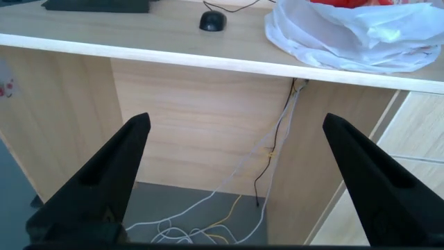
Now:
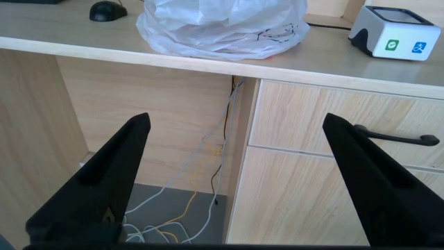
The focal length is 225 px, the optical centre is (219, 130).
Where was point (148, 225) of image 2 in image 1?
[194, 228]
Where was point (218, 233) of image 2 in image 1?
[266, 235]
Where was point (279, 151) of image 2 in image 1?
[411, 158]
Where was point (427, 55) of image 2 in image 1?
out of view
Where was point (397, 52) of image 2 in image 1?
out of view
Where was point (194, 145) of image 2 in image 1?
[242, 148]
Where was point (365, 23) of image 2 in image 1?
out of view
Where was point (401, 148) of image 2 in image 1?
out of view
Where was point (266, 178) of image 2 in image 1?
hidden
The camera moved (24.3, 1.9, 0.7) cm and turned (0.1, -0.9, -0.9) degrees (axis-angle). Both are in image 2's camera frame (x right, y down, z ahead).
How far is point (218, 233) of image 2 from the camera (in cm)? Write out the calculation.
Same point in image 1: (266, 235)
Lens distortion: small
Without the rotation = (266, 235) rotated by (-0.1, 0.9, 0.9) degrees = (268, 237)
Shift in x = 268 - 218 = 50 px
Pixels from centre = 268 - 219 = 49 px
Depth = (focal length · move right - pixels from centre · move ahead) / shift = (225 · 24.3 - 49 · 0.7) / 50 = (5467.5 - 34.3) / 50 = 5433.2 / 50 = 108.7 cm
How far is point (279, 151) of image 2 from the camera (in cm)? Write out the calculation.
Same point in image 1: (411, 158)
Lens distortion: too large to triangulate
Depth by eye ≈ 37.6 cm
